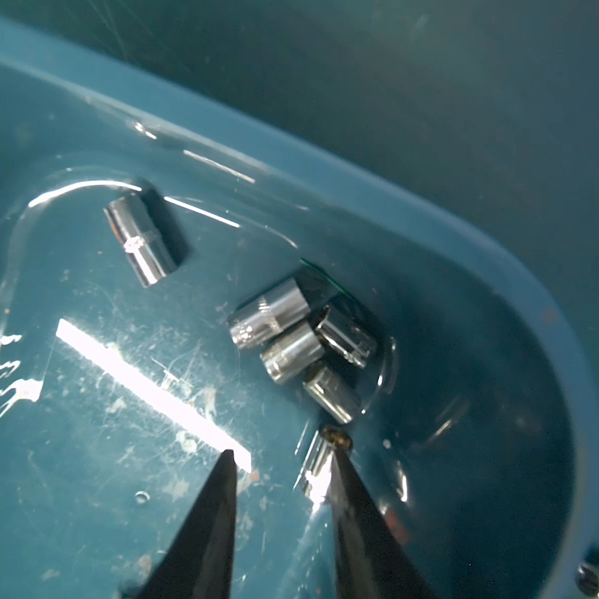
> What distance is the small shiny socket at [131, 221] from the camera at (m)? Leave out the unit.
0.101
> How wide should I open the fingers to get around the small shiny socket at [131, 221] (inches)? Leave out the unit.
0.5
